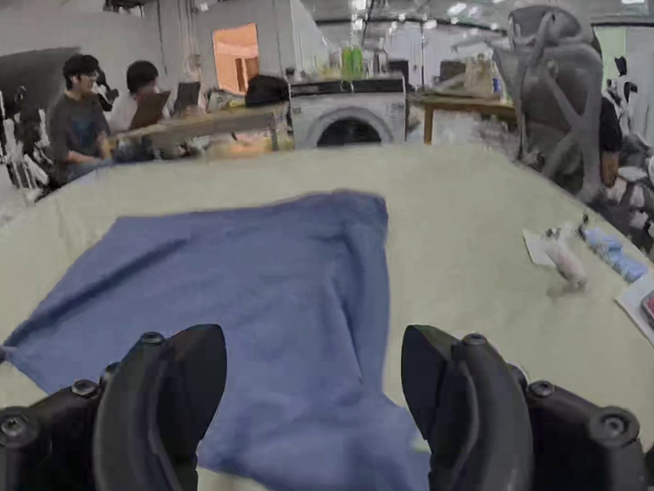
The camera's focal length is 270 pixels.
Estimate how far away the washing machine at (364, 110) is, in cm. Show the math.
True size ≈ 58.9 cm
Edges: (291, 116), (406, 107)
Size in the image = √((406 − 291)² + (116 − 107)²) = 115 px
Depth = focal length × true size / size in the image = 270 × 58.9 / 115 = 138.3 cm
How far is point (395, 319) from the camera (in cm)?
29.8
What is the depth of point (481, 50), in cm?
643.5
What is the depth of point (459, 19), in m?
6.218
